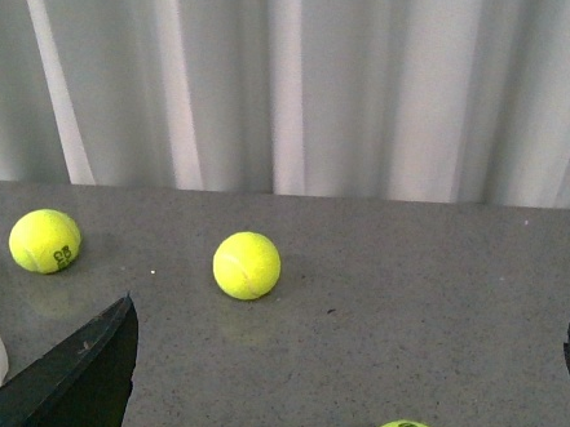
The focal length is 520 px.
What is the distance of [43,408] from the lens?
0.233 ft

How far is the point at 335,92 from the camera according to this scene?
2.118 feet

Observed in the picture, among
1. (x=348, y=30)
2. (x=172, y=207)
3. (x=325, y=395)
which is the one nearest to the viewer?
(x=325, y=395)

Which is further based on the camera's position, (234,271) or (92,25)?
(92,25)

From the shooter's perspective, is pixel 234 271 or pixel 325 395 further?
pixel 234 271

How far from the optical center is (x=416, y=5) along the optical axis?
58.0 cm

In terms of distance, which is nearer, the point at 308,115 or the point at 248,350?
the point at 248,350

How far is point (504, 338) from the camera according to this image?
1.580 ft

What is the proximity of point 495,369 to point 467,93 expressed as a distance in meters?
0.329

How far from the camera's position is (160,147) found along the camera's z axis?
73.4 cm

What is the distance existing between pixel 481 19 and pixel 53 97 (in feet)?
1.742

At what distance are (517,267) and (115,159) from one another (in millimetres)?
546

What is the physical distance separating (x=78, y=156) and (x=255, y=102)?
0.260 metres

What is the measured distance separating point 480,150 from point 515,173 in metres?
0.058

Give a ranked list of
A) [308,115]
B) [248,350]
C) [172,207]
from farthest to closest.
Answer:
[172,207], [308,115], [248,350]

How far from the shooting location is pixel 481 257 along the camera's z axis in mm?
595

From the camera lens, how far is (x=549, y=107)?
24.48 inches

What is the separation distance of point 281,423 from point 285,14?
1.434 ft

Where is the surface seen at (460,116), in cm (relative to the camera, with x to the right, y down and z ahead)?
(22.0, -12.1, 63.3)

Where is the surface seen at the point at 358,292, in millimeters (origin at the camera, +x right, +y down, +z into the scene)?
(77, 82, 541)

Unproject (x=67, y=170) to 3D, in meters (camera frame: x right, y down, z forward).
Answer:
(-0.314, -0.062, 0.752)

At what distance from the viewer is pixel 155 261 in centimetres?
59.2

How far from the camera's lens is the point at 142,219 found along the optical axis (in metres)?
0.670
